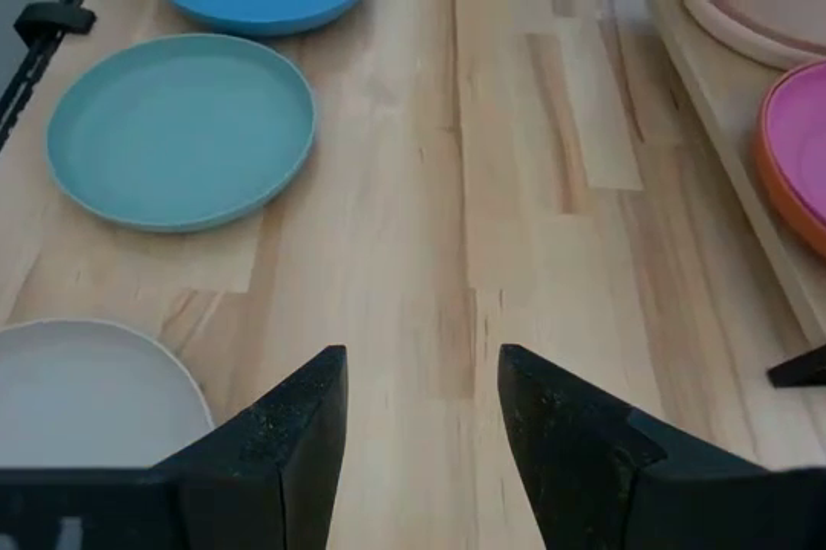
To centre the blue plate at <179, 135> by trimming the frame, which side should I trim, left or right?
Right.
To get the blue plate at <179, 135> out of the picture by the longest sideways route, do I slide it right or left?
Right.
